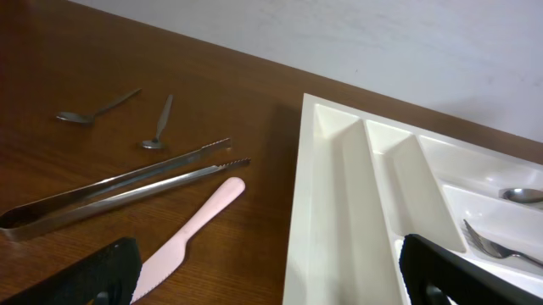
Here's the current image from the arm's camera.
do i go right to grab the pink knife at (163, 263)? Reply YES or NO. NO
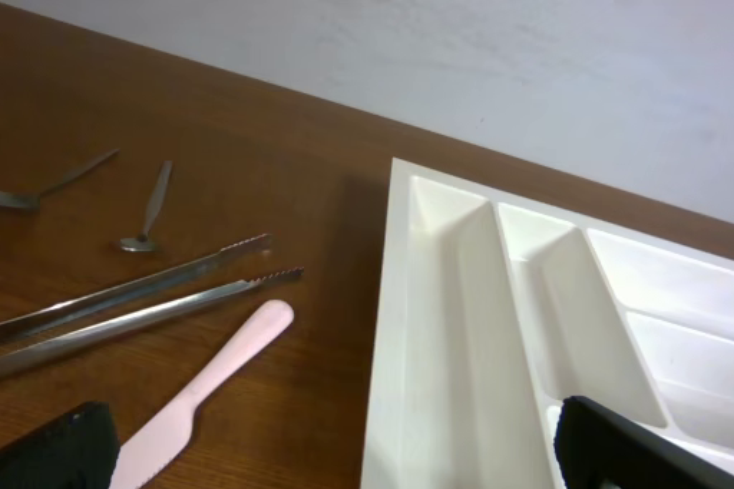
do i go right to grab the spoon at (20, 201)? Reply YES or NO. NO
